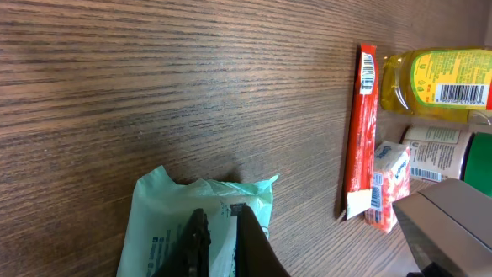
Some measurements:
Input: Tallying items from right to left across the image, does the pale-green pack at 166,201 get tallied before the barcode at 431,175?
Output: no
Input: Were the pale-green pack at 166,201 swapped with the barcode at 431,175, would the pale-green pack at 166,201 move toward the right side of the frame?
Output: yes
